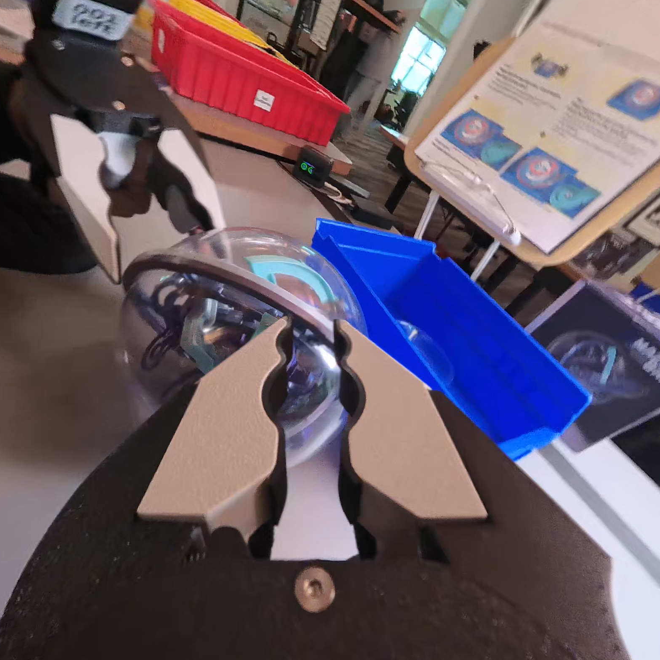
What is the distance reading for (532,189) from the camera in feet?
1.667

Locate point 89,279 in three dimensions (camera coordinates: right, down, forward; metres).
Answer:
(-0.229, -0.047, 0.314)

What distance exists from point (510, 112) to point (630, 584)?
61.5cm

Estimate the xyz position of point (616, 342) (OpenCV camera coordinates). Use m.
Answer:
(0.349, 0.018, 0.431)

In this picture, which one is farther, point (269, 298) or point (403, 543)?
point (269, 298)

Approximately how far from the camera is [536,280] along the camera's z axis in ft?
5.329

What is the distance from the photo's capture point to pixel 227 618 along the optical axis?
4.3 centimetres

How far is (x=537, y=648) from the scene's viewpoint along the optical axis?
0.042 m

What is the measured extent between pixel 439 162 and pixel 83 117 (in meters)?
0.514

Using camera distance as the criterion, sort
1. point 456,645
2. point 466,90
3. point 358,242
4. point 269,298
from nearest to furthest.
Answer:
1. point 456,645
2. point 269,298
3. point 358,242
4. point 466,90

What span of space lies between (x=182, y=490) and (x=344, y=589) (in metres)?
0.036

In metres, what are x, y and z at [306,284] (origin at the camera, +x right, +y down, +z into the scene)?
(-0.013, -0.022, 0.172)

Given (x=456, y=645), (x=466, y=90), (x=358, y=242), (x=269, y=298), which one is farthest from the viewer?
(x=466, y=90)

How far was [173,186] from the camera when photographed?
0.864 feet

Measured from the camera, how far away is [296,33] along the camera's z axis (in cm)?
350.0

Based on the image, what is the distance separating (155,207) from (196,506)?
47.8 cm

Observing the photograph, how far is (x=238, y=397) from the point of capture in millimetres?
89

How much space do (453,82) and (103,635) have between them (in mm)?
5880

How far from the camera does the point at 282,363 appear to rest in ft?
0.339

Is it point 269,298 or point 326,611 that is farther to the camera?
point 269,298

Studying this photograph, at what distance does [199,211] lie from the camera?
25.7cm

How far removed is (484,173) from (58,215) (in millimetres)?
560
